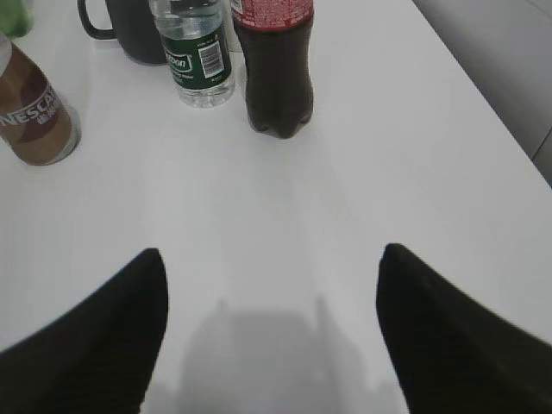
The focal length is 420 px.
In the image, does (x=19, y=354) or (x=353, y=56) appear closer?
(x=19, y=354)

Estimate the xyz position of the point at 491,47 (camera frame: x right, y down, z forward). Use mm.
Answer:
(214, -144, 428)

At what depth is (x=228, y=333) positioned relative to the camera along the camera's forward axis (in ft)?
0.87

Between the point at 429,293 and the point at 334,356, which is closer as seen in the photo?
the point at 429,293

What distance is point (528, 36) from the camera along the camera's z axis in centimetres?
38.4

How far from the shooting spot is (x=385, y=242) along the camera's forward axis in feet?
0.97

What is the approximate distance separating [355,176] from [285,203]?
0.196 feet

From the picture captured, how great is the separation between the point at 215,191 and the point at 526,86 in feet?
1.01

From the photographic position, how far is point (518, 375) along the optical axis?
62 mm

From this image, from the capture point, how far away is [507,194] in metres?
0.31

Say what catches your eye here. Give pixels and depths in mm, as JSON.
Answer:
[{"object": "bottle", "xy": [33, 109], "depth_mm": 321}]

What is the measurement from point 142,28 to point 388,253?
371 millimetres

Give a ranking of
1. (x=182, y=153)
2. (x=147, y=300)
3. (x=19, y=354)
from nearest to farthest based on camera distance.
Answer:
1. (x=19, y=354)
2. (x=147, y=300)
3. (x=182, y=153)

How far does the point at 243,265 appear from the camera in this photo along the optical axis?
0.29m

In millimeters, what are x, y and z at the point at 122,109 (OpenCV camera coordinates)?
(-144, -77, 396)

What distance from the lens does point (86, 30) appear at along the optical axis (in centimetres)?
44.2

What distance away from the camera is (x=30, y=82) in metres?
0.32

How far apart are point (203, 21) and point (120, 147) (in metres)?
0.13
